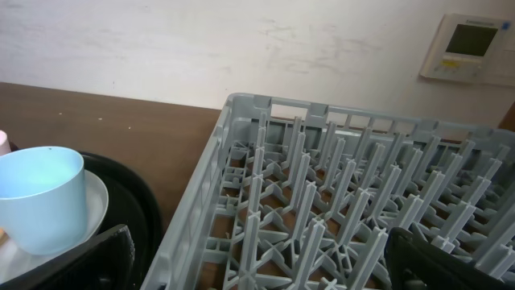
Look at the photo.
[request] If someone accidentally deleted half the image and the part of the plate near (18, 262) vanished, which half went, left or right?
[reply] left
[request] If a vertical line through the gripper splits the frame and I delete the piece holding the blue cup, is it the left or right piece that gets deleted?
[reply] left
